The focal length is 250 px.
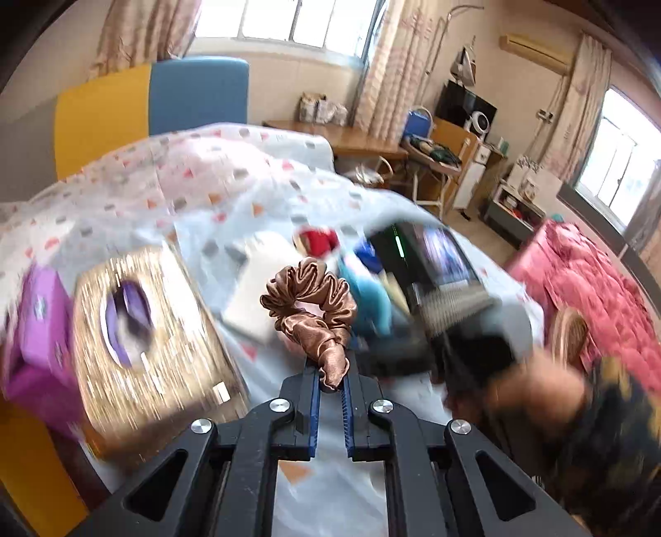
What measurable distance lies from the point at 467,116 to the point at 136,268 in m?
2.542

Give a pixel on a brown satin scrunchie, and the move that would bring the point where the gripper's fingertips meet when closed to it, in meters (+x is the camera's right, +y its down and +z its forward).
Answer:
(312,304), offset (-0.008, -0.027, 0.000)

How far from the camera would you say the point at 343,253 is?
0.367 metres

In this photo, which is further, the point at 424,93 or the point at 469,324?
the point at 424,93

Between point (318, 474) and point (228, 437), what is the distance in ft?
0.550

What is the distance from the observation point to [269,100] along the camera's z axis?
1007mm

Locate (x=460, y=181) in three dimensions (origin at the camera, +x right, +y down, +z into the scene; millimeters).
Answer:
(1086, -880, 1745)

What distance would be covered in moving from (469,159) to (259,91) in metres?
1.603

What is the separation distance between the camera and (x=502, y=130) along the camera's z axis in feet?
5.835

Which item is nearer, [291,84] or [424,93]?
[291,84]

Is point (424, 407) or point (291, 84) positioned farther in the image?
point (291, 84)

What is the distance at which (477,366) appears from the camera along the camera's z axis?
0.374 feet

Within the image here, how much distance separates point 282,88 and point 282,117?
172 millimetres

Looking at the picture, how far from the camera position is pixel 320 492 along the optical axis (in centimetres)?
16.9

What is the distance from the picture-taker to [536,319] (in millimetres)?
404

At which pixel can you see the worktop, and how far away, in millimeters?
[265,364], 250 millimeters

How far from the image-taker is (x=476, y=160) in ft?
5.402

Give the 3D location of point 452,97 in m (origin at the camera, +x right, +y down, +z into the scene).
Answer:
(1.091, -1.683, 1.554)

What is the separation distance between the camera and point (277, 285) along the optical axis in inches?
5.02
